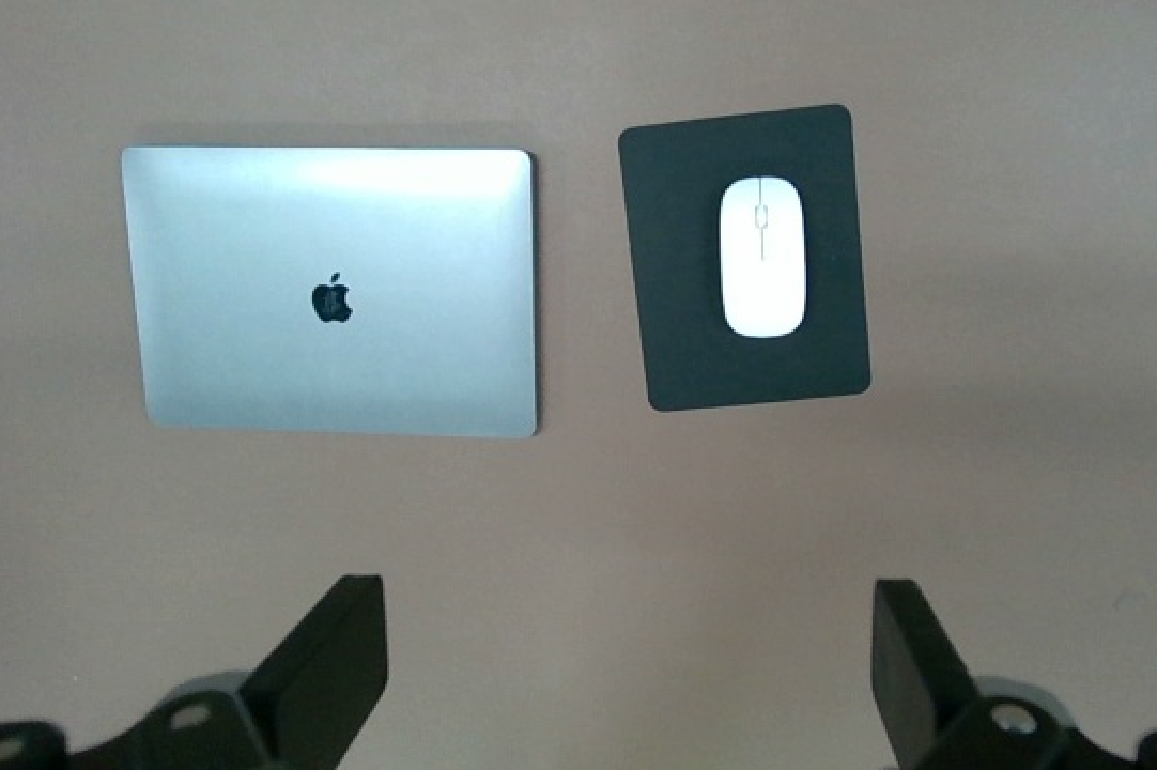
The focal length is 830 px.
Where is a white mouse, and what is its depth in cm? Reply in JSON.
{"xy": [762, 208], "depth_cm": 57.2}
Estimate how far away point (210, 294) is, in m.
0.616
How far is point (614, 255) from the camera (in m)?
0.604
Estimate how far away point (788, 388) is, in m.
0.613
